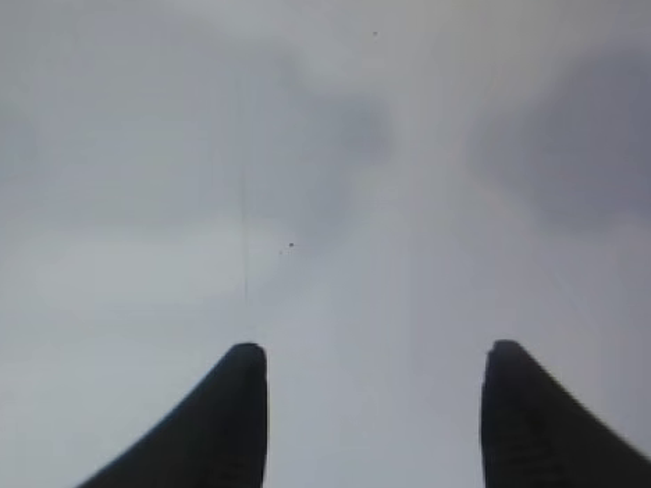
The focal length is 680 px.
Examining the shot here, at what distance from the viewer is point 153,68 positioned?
0.244m

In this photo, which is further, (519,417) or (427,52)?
(427,52)

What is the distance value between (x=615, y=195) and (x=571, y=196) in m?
0.016

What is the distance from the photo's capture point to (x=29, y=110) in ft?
0.812

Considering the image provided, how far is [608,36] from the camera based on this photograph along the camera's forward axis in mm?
236

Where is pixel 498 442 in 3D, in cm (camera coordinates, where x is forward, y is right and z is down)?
(10.7, 2.7, 3.1)

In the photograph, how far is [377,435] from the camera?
0.255m

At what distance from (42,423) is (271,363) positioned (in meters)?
0.086

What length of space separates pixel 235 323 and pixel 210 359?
0.053 feet

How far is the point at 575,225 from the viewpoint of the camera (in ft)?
0.801

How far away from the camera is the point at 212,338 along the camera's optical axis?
254 mm

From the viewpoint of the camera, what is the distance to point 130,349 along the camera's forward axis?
0.255m

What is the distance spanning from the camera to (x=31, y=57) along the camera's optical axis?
245 millimetres

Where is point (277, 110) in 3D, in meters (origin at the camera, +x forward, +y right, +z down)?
(0.244, -0.017, -0.048)

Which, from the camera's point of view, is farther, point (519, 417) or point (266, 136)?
point (266, 136)

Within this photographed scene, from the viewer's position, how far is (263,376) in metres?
0.114

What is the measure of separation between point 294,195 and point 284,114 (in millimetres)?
29

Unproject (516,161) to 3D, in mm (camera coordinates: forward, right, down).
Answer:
(242, 69, -30)

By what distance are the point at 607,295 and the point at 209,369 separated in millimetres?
147

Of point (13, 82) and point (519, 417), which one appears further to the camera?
point (13, 82)

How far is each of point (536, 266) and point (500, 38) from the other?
8.3cm
